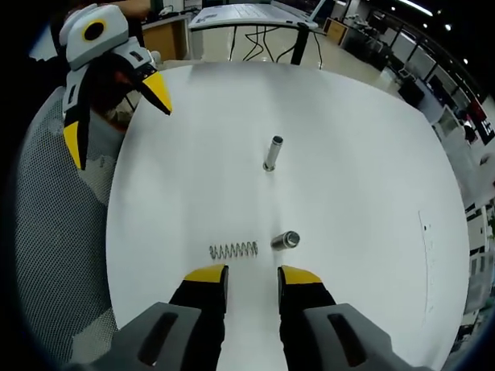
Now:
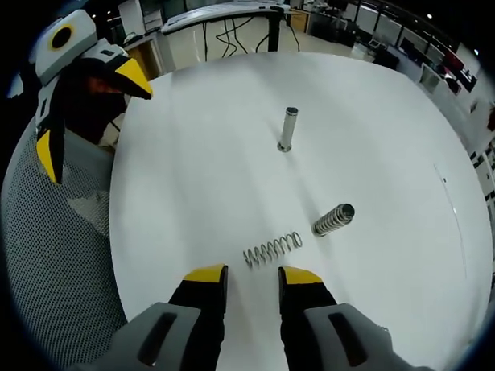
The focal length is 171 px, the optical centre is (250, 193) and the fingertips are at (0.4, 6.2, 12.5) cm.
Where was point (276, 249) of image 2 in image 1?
[236, 251]
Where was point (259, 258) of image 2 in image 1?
[221, 255]
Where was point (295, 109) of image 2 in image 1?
[281, 139]
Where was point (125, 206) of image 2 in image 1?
[128, 185]
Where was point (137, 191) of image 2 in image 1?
[140, 177]
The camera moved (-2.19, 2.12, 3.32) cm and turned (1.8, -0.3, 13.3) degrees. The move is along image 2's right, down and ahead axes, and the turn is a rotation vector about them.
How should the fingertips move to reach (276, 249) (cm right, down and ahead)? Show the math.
Match in image 1: (236, 251)
Lens distortion: small
Corrected for the turn = (236, 251) rotated by (-1.8, 0.3, -13.3) degrees = (251, 259)
Shift in x = 251 − 276 = -25 px
Pixels from centre = 251 − 250 = 1 px
Depth = (focal length × move right − pixels from centre × move ahead) / shift = (171 × (-2.19) − 1 × 3.32) / (-25) = (-374.49 − 3.32) / (-25) = -377.81 / (-25) = 15.1 cm
Right of the camera ≈ 2.4 cm
Down from the camera ≈ 5.2 cm
Offset = (right, down, depth) − fingertips = (2.4, 5.2, 15.1) − (0.4, 6.2, 12.5) = (2.0, -1.0, 2.6) cm
Between the fingers? no
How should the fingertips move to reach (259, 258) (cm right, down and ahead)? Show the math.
Match in image 1: (221, 255)
Lens distortion: small
Corrected for the turn = (221, 255) rotated by (-1.8, 0.3, -13.3) degrees = (237, 266)
Shift in x = 237 − 259 = -22 px
Pixels from centre = 237 − 250 = -13 px
Depth = (focal length × move right − pixels from centre × move ahead) / shift = (171 × (-2.19) − (-13) × 3.32) / (-22) = (-374.49 − (-43.16)) / (-22) = -331.33 / (-22) = 15.1 cm
Right of the camera ≈ 0.9 cm
Down from the camera ≈ 6.1 cm
Offset = (right, down, depth) − fingertips = (0.9, 6.1, 15.1) − (0.4, 6.2, 12.5) = (0.5, -0.1, 2.6) cm
Between the fingers? no
